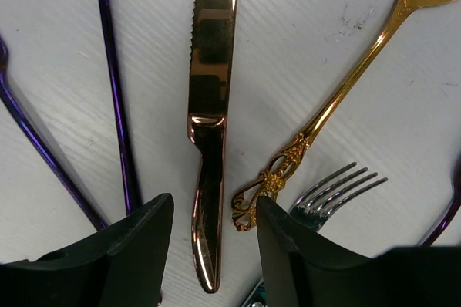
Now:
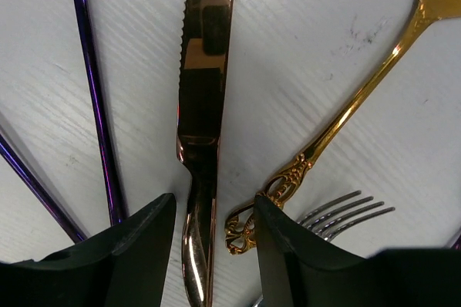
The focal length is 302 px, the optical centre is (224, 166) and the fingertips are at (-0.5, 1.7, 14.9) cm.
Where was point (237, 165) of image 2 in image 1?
[242, 145]
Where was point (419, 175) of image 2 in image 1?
[409, 152]
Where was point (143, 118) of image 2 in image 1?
[157, 102]
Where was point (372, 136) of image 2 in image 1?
[364, 116]
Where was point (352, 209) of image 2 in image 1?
[350, 182]
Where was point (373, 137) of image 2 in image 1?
[365, 117]
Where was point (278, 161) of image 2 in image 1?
[280, 141]
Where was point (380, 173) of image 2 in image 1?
[373, 151]
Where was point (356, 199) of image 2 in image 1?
[353, 171]
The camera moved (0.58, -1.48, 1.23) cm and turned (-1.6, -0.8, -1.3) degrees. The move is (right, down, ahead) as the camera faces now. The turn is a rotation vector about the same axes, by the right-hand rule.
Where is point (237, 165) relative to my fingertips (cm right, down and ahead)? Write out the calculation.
Same point in image 1: (242, 145)
Lens distortion: small
Without the rotation = (242, 145) rotated by (1.6, 0.8, 1.3) degrees = (247, 137)
Shift in y = 137 - 165 = -28 px
Pixels from centre = 137 - 166 = -29 px
Depth = (focal length * move down - pixels from centre * move ahead) / shift = (302 * (-1.48) - (-29) * 1.23) / (-28) = (-446.96 - (-35.67)) / (-28) = -411.29 / (-28) = 14.7 cm
Right of the camera = (x - centre x) * depth / focal length = (237 - 224) * 14.7 / 302 = 0.6 cm
Down from the camera = (y - centre y) * depth / focal length = (165 - 166) * 14.7 / 302 = 0.0 cm
Offset = (right, down, depth) - fingertips = (0.6, 0.0, 14.7) - (-0.5, 1.7, 14.9) = (1.1, -1.7, -0.2) cm
Between the fingers? maybe
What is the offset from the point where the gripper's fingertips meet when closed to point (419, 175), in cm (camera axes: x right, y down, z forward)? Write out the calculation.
Same point in image 1: (409, 152)
Lens distortion: small
Without the rotation = (409, 152) rotated by (1.6, 0.8, 1.3) degrees = (416, 148)
Shift in y = 148 - 175 = -27 px
Pixels from centre = 148 - 166 = -18 px
Depth = (focal length * move down - pixels from centre * move ahead) / shift = (302 * (-1.48) - (-18) * 1.23) / (-27) = (-446.96 - (-22.14)) / (-27) = -424.82 / (-27) = 15.7 cm
Right of the camera: about 10.3 cm
Down from the camera: about 0.5 cm
Offset = (right, down, depth) - fingertips = (10.3, 0.5, 15.7) - (-0.5, 1.7, 14.9) = (10.8, -1.2, 0.8) cm
Between the fingers? no
